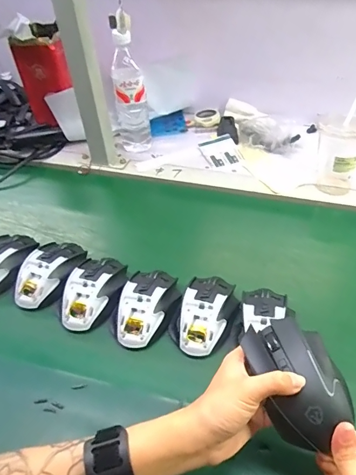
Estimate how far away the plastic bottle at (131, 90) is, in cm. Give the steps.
Edges: (116, 28), (132, 152)
True size: about 23.9 cm
Size in pixels = sqrt((132 - 116)^2 + (152 - 28)^2) = 125 px
Focal length: about 400 px
Distance = focal length * true size / size in pixels = 400 * 23.9 / 125 = 76.5 cm
